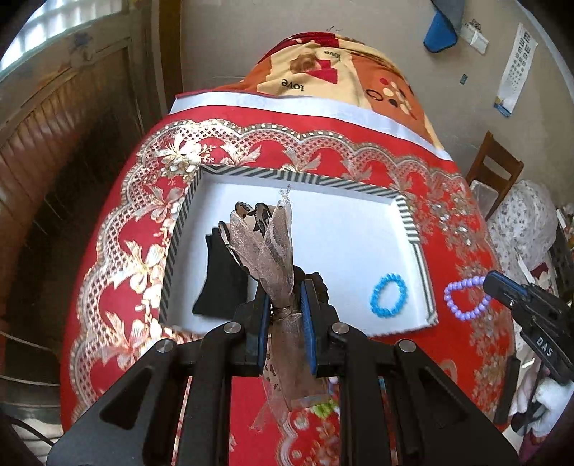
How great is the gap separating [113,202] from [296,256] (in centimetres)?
30.1

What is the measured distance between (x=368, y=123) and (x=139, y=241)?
0.477 metres

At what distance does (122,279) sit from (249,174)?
23.1 centimetres

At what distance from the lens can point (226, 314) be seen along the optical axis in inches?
8.07

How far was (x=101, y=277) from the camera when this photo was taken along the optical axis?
216 mm

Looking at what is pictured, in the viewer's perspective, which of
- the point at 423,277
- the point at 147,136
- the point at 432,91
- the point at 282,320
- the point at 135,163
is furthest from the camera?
the point at 432,91

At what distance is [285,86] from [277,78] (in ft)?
0.096

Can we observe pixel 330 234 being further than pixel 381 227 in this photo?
No

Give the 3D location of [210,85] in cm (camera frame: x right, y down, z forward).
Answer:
(-25.7, -52.1, 61.1)

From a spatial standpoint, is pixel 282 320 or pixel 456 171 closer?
pixel 282 320

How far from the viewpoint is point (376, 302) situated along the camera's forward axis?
10.09 inches

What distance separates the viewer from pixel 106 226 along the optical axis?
254mm

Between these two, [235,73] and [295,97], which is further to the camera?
[235,73]

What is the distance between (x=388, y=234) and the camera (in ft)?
1.066

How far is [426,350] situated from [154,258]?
1.278 feet

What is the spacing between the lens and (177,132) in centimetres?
35.0

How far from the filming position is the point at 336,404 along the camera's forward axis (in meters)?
0.184

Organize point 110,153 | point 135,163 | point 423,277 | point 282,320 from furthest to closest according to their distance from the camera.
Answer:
point 110,153 > point 135,163 > point 423,277 > point 282,320

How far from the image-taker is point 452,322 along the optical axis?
25.9cm

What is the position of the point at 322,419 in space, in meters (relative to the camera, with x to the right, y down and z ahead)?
(0.042, 0.203, 0.178)

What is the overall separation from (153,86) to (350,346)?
0.755 meters

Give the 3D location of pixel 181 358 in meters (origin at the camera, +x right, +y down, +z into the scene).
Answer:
(-0.037, 0.045, 0.065)

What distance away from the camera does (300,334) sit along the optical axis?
0.104 meters
